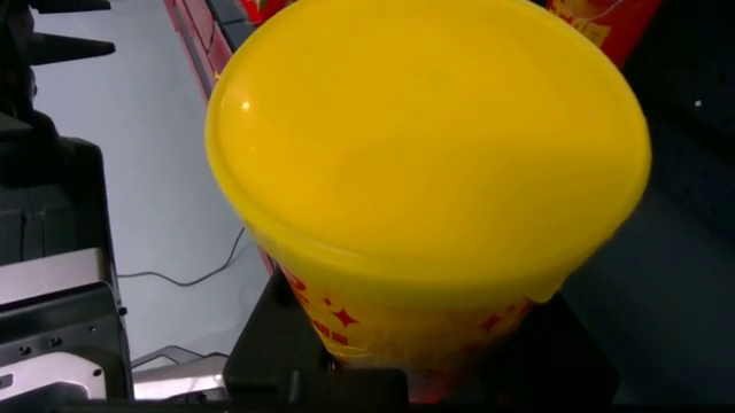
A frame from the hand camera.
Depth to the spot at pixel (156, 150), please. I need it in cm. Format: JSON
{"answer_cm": 143}
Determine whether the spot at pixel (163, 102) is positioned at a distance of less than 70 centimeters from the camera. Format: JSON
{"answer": false}
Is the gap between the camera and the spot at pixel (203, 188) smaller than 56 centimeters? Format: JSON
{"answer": false}
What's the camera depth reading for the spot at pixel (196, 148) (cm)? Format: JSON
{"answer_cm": 145}
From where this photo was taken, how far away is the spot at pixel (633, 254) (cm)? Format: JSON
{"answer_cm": 30}
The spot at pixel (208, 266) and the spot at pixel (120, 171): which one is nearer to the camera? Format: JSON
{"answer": "spot at pixel (208, 266)"}
